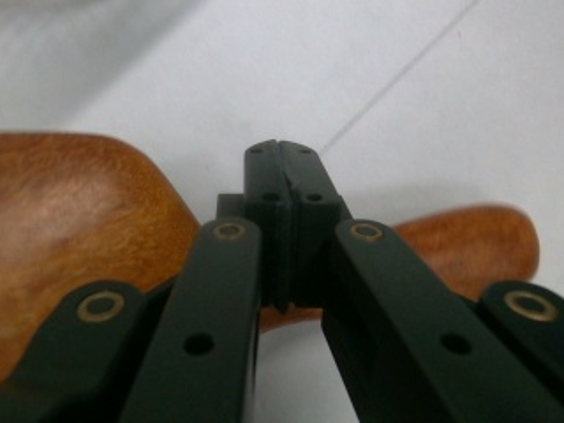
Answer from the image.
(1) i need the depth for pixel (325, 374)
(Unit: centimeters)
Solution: Pixel (325, 374) sits about 12.0 cm away.
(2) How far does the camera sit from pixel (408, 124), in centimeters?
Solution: The depth is 13.7 cm.
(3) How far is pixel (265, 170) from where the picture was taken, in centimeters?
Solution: 9.6 cm, roughly.
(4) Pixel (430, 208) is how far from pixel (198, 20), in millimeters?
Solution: It's about 100 mm.
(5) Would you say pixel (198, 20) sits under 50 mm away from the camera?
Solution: No.
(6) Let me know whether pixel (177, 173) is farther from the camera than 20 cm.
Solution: No.
